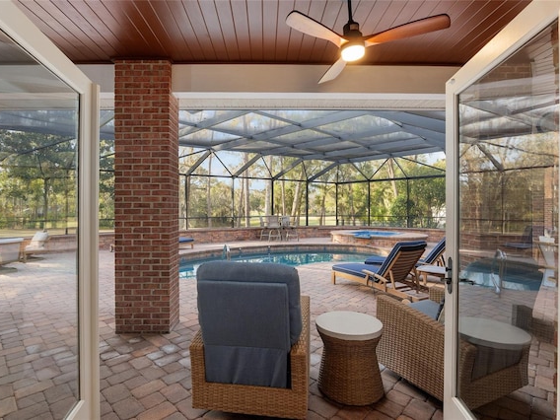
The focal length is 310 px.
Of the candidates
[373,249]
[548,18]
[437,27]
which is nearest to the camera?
[548,18]

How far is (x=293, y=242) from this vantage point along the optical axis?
38.8 ft

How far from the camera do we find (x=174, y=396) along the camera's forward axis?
229 cm

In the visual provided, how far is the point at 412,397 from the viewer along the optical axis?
2.33 m

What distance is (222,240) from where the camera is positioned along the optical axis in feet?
37.7

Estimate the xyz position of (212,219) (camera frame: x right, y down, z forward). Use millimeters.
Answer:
(-2588, 357, 11930)

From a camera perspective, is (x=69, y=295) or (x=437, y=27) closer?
(x=69, y=295)

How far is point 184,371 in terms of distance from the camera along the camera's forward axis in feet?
8.63

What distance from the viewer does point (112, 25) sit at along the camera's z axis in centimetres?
281

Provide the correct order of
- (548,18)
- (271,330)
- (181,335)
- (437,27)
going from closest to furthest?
(548,18)
(271,330)
(437,27)
(181,335)

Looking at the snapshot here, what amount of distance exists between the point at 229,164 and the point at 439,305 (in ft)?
33.8

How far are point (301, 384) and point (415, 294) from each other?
11.6 ft

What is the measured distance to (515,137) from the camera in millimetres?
1578

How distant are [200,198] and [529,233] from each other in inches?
437

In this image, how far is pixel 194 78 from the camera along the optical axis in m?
3.67

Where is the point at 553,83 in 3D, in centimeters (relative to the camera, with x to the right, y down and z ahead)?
(110, -51, 131)

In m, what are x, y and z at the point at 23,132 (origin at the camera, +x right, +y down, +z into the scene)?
(-1.31, -0.40, 1.56)

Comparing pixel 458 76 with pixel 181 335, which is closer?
pixel 458 76

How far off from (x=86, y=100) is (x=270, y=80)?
2335 millimetres

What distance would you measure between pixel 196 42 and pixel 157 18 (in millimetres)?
524

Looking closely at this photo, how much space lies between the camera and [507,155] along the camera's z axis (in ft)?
5.51

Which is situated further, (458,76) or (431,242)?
(431,242)

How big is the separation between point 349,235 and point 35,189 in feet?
35.5
